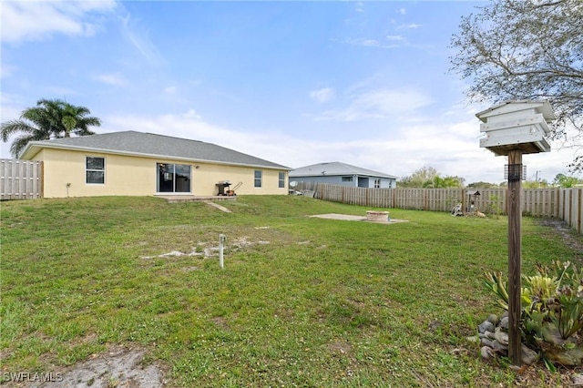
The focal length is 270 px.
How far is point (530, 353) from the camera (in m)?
2.207
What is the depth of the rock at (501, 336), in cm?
234.6
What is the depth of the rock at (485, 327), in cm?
261.2
